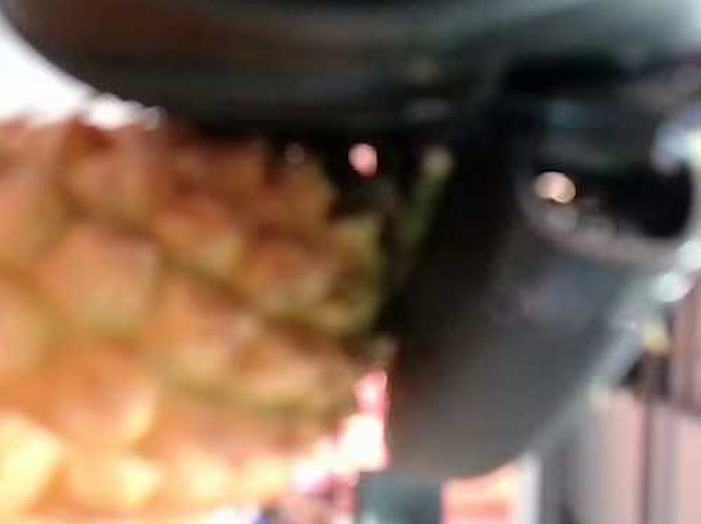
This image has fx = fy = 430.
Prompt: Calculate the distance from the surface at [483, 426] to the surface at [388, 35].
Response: 2.4 in.

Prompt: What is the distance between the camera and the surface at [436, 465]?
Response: 3.2 in.

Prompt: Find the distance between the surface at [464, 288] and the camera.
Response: 2.4 in.

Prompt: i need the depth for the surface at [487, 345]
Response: 2.4 in.

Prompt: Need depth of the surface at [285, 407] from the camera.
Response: 2.7 in.

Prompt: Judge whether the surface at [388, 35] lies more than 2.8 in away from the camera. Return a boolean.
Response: False

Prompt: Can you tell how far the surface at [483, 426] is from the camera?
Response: 2.8 in.

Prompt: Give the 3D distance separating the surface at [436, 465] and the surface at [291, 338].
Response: 1.6 in.

